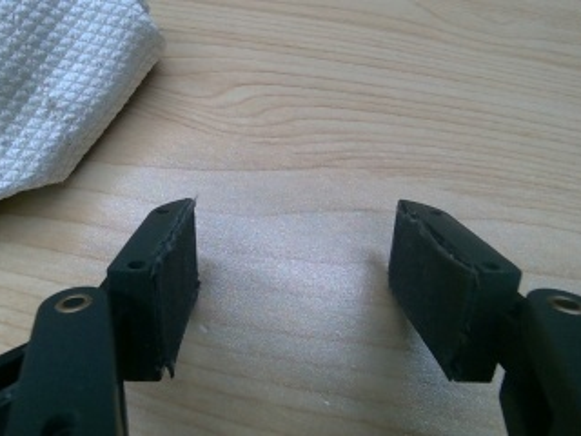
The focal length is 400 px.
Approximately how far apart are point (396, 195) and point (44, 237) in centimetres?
10.6

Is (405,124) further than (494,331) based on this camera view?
Yes

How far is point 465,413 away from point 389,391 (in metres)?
0.018

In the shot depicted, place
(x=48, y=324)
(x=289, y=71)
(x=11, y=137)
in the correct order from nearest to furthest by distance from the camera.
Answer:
1. (x=48, y=324)
2. (x=11, y=137)
3. (x=289, y=71)

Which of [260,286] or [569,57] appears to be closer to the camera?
[260,286]

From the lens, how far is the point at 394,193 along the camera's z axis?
0.413ft

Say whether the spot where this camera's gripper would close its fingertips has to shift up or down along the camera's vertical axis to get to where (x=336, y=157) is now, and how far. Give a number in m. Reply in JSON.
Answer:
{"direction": "up", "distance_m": 0.026}

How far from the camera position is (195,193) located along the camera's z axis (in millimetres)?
120

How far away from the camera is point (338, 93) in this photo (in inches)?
5.72

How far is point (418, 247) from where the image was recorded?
8.3 cm

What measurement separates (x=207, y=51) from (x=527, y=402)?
146 millimetres

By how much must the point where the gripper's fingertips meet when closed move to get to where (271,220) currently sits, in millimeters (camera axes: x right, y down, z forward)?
(-6, -6, 5)

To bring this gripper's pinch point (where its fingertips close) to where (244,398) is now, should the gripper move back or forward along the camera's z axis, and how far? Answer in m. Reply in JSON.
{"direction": "back", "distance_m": 0.019}

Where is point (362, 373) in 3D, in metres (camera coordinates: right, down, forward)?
(0.018, 0.038, 0.099)

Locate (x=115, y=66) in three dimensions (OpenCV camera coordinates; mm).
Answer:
(-52, -45, 112)

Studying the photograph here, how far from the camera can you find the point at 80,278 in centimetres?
10.4

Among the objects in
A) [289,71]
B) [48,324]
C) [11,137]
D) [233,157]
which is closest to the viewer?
[48,324]

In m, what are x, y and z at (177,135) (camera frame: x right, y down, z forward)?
(-0.038, -0.028, 0.131)

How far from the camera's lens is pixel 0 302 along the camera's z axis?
0.325ft

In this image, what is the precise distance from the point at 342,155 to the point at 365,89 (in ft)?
0.107

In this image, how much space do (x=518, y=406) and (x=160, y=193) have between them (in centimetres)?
10.1

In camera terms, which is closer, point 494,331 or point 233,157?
point 494,331

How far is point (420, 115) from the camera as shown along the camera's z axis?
0.143 m

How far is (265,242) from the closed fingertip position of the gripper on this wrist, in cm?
0.8

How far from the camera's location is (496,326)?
0.230 feet

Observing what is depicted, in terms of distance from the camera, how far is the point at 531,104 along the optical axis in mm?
149

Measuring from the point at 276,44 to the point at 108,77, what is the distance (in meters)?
0.071
